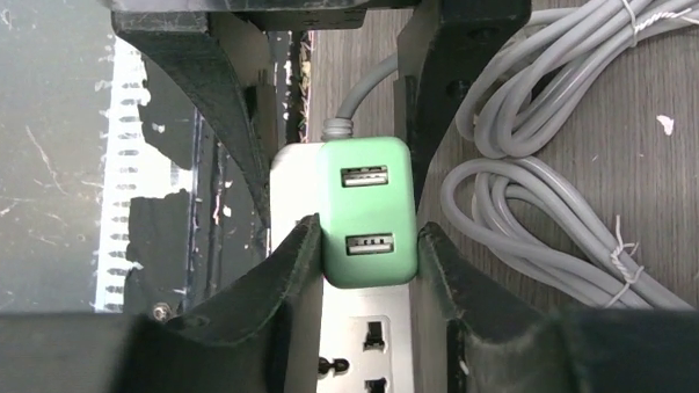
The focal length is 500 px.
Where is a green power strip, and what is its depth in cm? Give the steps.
Position in the image: (366, 210)
Endpoints: (361, 138), (372, 287)
Size in pixels = √((372 - 361)² + (287 - 138)²) = 149 px
Actual size ≈ 4.0 cm
Distance = focal length × actual size / size in pixels = 500 × 4.0 / 149 = 13.4 cm
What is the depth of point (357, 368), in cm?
17.5
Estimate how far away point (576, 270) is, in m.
0.226
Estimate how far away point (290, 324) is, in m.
0.086
